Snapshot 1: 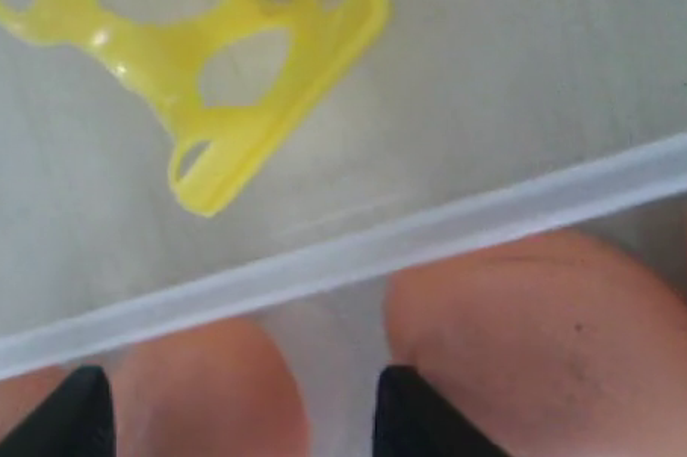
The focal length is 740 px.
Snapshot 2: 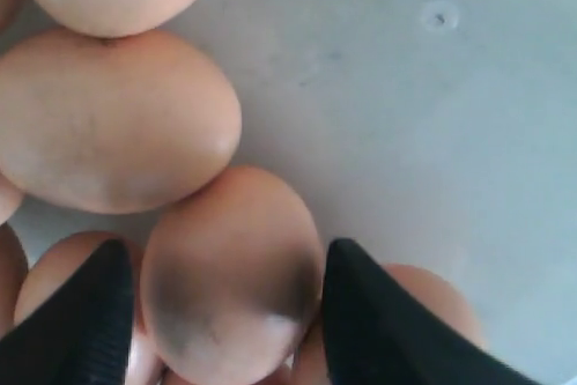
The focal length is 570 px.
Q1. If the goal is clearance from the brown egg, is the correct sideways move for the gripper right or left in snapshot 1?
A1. left

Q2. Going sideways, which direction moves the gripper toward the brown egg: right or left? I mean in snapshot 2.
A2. left

